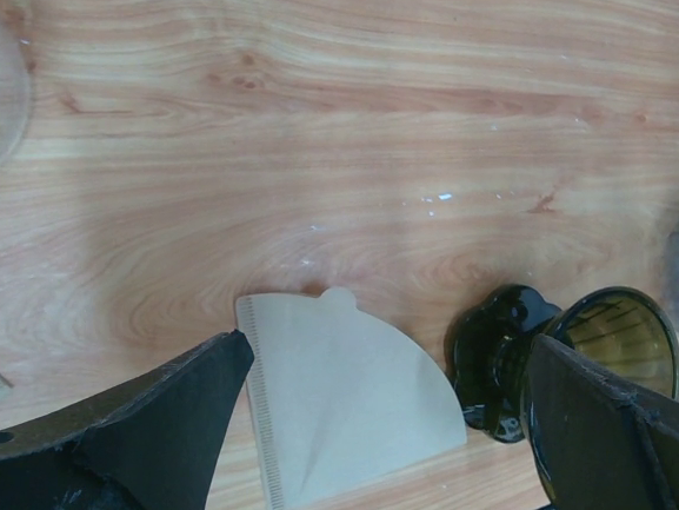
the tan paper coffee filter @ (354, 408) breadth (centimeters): 10.2
